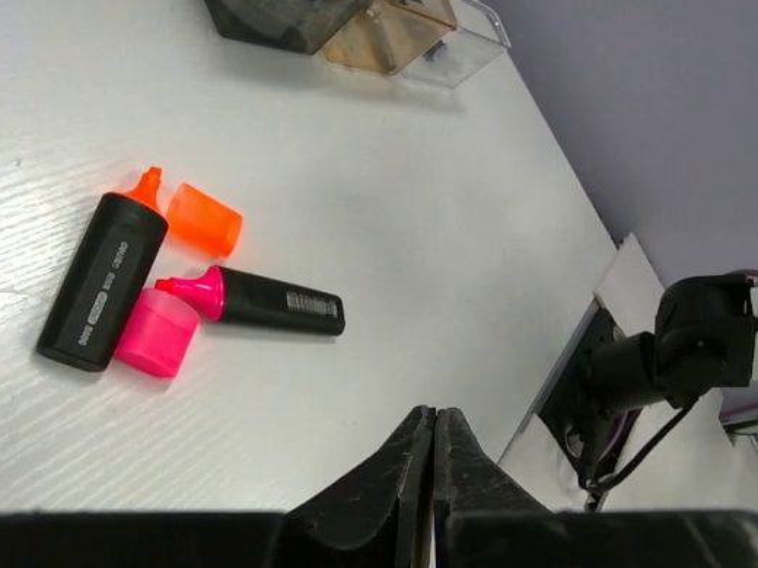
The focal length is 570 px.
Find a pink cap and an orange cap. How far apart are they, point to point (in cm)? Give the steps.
Pink cap: at (156, 335), depth ≈ 23.2 cm
Orange cap: at (201, 222), depth ≈ 26.4 cm
Difference in the image plane ≈ 5.4 cm
Depth difference = 26.4 − 23.2 = 3.2 cm
Total distance = √(difference in the image plane² + depth difference²) = √(5.4² + 3.2²) = 6.3 cm
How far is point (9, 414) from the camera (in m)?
0.196
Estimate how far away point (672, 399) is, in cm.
45.5
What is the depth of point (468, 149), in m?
0.496
